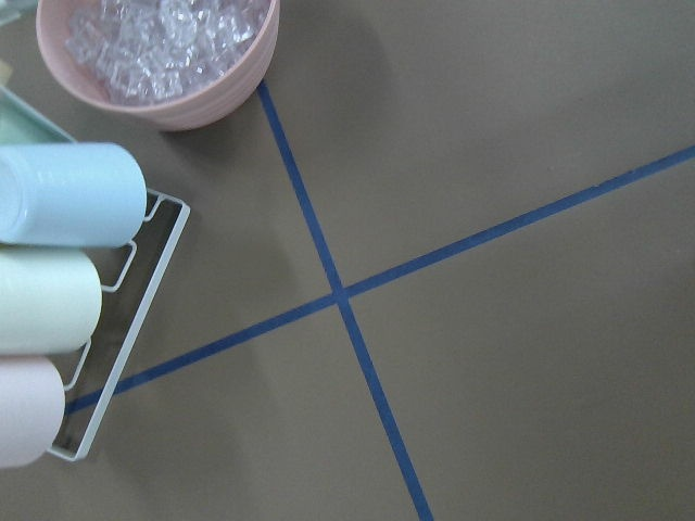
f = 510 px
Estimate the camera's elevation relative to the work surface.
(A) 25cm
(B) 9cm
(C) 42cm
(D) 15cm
C

